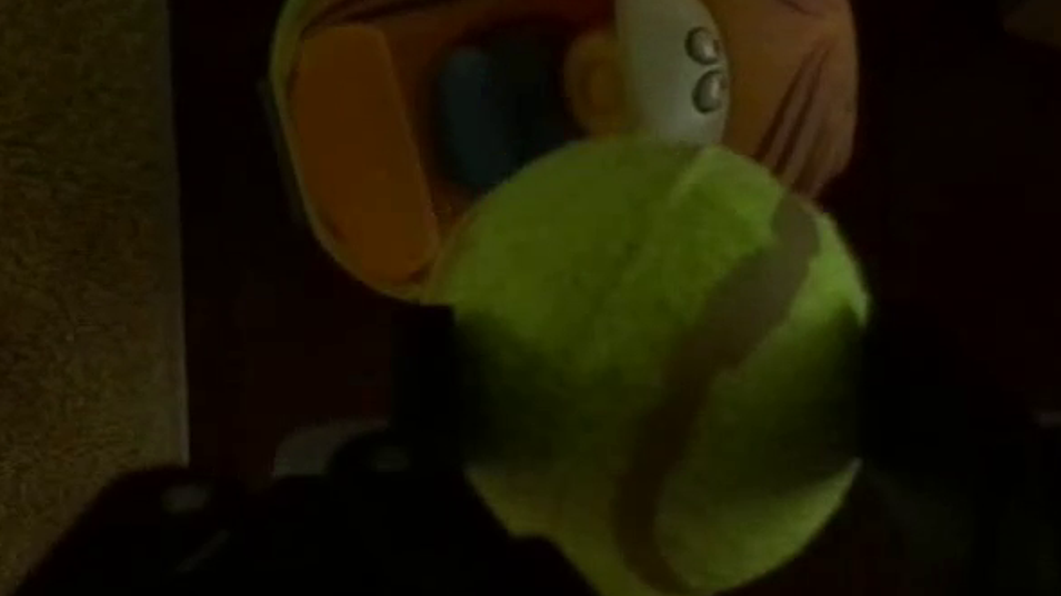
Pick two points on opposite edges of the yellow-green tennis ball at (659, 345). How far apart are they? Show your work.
Physical size ≈ 6.0 cm
Opposite edges: (616, 139), (711, 592)
Size in pixels = sqrt((711 - 616)^2 + (592 - 139)^2) = 463 px
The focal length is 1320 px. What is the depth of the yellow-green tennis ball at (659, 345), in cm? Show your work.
Depth = focal length * physical size / size in pixels = 1320 * 6.0 / 463 = 17.1 cm
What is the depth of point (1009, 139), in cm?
31.6
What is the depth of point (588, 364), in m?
0.16
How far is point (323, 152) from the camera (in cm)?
24.6
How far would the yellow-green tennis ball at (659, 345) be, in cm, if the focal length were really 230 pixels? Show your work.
Depth = focal length * physical size / size in pixels = 230 * 6.0 / 463 = 3.0 cm
